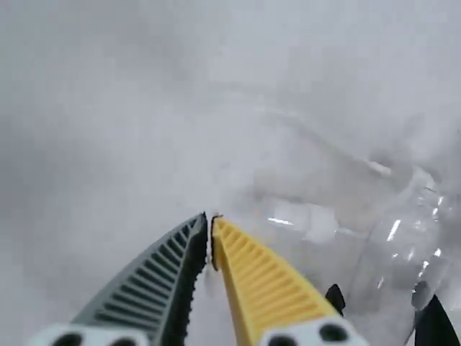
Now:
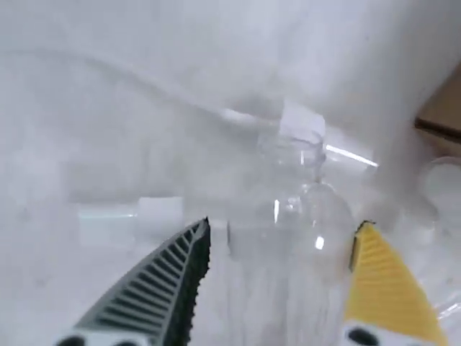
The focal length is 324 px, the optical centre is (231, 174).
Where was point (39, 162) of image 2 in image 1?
[237, 176]
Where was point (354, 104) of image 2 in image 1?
[450, 165]
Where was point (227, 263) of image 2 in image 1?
[346, 262]
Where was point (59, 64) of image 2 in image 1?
[270, 116]
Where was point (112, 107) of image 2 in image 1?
[295, 147]
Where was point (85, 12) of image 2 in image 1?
[296, 87]
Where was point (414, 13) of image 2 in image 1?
out of view
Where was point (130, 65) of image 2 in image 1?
[314, 122]
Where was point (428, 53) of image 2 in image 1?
out of view
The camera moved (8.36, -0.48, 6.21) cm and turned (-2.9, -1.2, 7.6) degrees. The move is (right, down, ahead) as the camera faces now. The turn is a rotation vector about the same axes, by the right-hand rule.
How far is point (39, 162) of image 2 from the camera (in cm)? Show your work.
Same point in image 1: (237, 176)
Lens distortion: small
With the camera's turn undone = (237, 176) rotated by (2.9, 1.2, -7.6) degrees = (243, 158)
Shift in x = 243 − 39 = 204 px
Pixels from centre = 243 − 231 = 12 px
Depth = (focal length × move right − pixels from centre × move ahead) ÷ shift = (324 × 8.36 − 12 × 6.21) ÷ 204 = (2708.64 − 74.52) ÷ 204 = 2634.12 ÷ 204 = 12.9 cm
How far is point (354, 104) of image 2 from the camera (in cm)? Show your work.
Same point in image 1: (450, 165)
Lens distortion: small
With the camera's turn undone = (450, 165) rotated by (2.9, 1.2, -7.6) degrees = (457, 118)
Shift in x = 457 − 354 = 103 px
Pixels from centre = 457 − 231 = 226 px
Depth = (focal length × move right − pixels from centre × move ahead) ÷ shift = (324 × 8.36 − 226 × 6.21) ÷ 103 = (2708.64 − 1403.46) ÷ 103 = 1305.18 ÷ 103 = 12.7 cm
